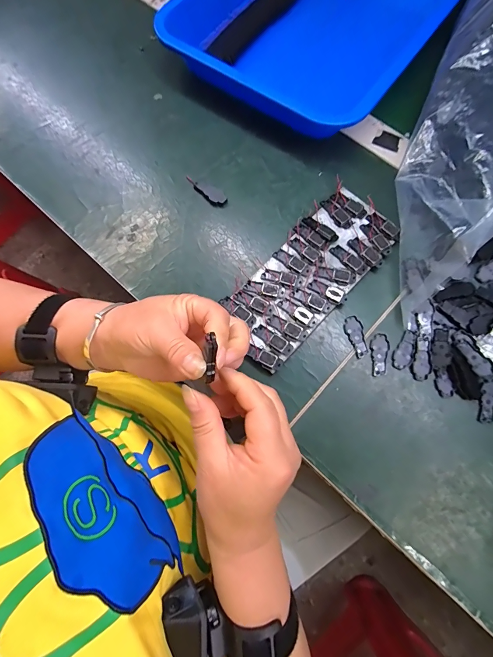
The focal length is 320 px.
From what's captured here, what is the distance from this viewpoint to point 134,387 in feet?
1.323

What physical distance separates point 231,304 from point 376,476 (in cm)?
19.8

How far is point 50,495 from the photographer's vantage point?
0.191m

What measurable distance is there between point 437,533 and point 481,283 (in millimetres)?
229

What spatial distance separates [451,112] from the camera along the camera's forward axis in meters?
0.297

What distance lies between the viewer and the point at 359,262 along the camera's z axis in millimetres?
310

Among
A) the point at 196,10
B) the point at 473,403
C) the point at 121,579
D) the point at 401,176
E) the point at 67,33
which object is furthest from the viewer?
the point at 67,33

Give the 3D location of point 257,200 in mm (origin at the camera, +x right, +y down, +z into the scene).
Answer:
(12, -138, 340)

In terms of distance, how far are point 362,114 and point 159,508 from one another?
404 millimetres

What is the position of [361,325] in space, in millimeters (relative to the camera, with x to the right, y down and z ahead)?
(108, -3, 304)

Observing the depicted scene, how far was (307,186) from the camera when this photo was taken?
345 mm

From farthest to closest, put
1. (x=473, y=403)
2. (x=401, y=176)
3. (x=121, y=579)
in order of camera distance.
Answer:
1. (x=401, y=176)
2. (x=473, y=403)
3. (x=121, y=579)

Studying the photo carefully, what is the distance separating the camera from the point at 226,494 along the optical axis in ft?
0.642

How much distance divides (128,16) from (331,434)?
574 millimetres

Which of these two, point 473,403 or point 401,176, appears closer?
point 473,403

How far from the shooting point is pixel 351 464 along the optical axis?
10.89 inches

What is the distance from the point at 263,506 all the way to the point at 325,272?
21.1 cm

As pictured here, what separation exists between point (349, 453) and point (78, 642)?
8.64 inches

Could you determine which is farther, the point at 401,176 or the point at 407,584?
the point at 407,584

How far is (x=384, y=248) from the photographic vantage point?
315mm

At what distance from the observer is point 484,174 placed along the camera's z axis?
26.6 centimetres

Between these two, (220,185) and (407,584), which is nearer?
(220,185)

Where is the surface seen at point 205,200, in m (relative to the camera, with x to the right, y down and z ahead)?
(-0.044, -0.138, 0.339)
